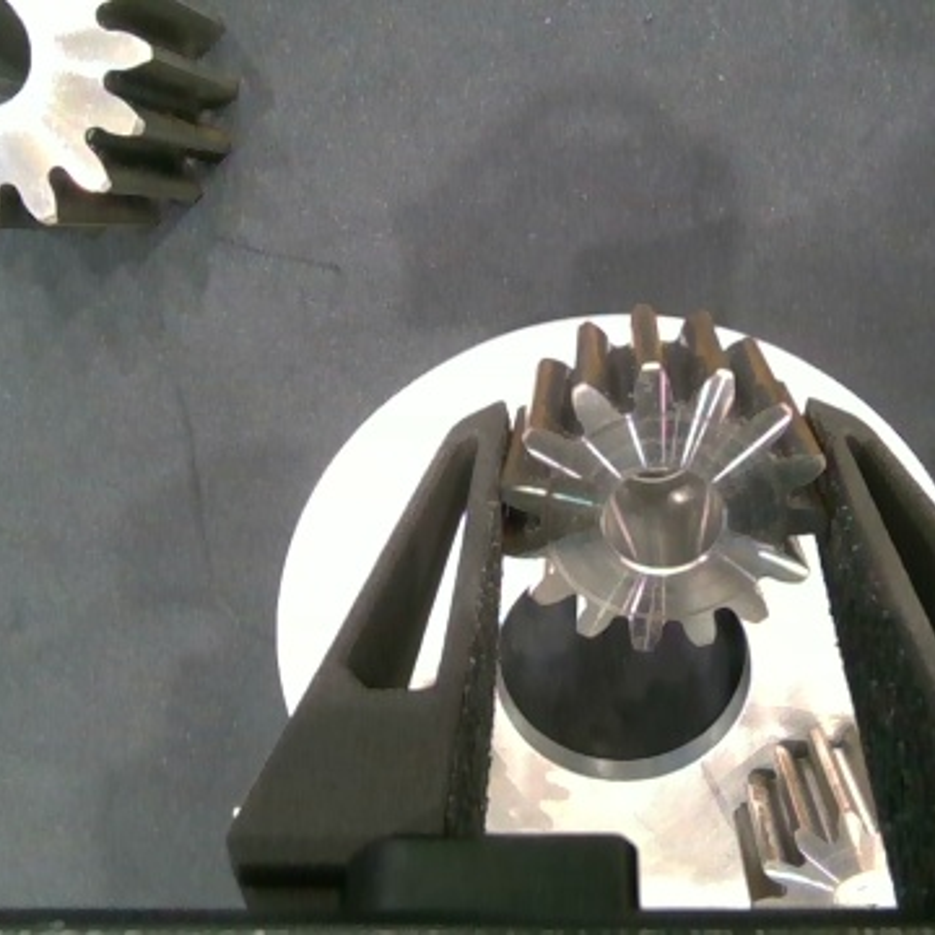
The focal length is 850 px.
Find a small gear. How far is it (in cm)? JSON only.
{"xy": [658, 492], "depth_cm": 10.6}
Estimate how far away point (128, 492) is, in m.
0.170
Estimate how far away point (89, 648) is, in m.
0.180
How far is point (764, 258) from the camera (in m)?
0.152
